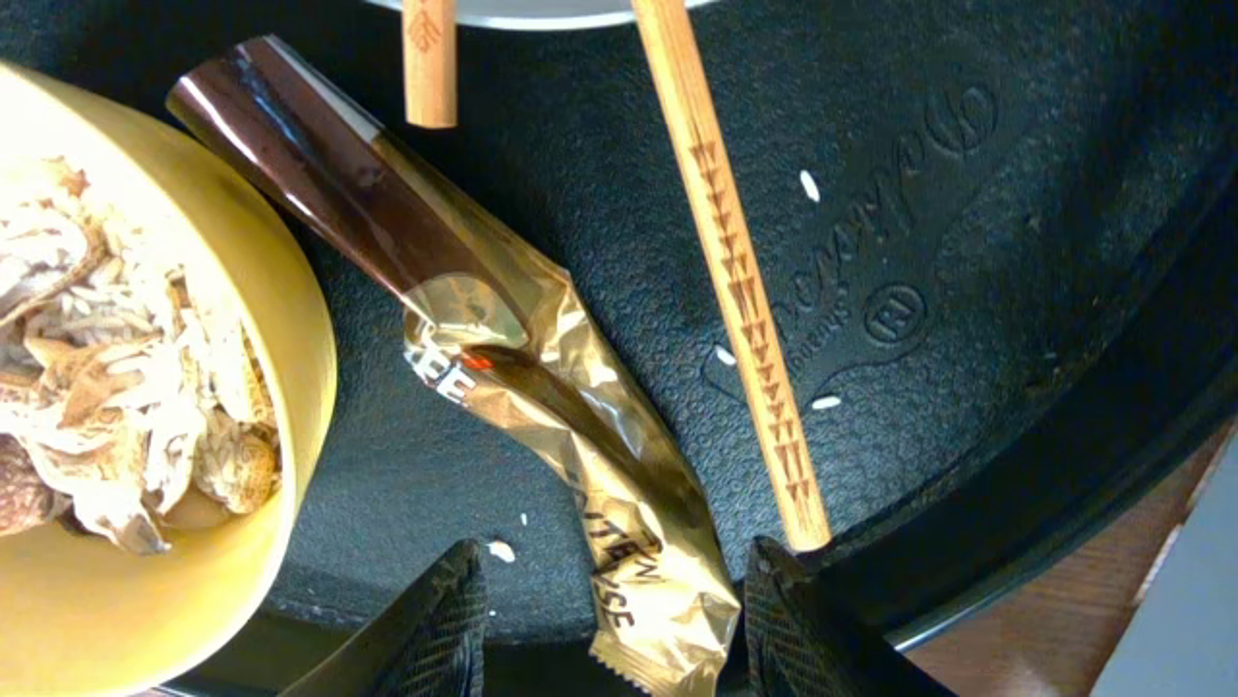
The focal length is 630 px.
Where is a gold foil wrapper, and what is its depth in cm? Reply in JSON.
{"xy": [509, 351], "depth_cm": 12.0}
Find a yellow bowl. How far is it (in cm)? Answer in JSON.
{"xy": [118, 618], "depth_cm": 12.6}
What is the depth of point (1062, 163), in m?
0.128
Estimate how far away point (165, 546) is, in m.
0.136
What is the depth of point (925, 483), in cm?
15.2
